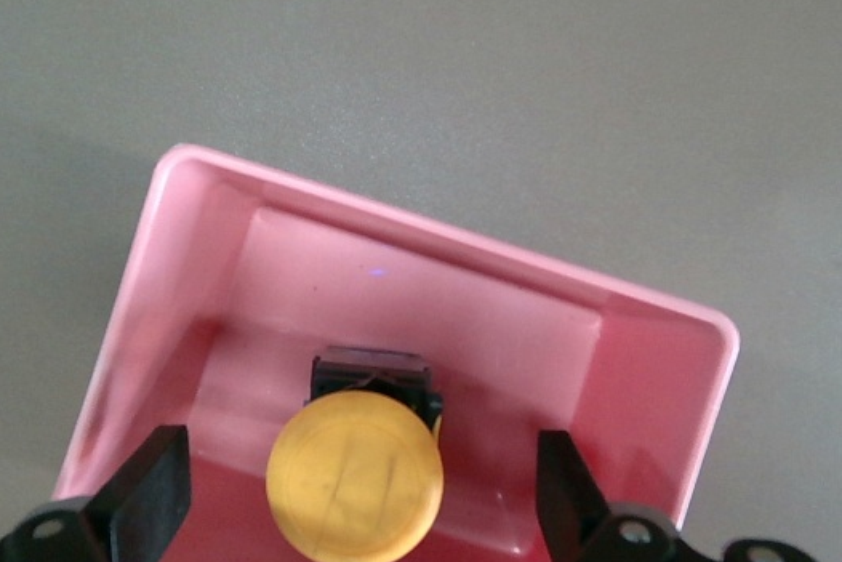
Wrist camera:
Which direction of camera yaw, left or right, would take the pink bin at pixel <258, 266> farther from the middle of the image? right
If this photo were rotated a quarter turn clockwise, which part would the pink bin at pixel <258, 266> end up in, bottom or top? top
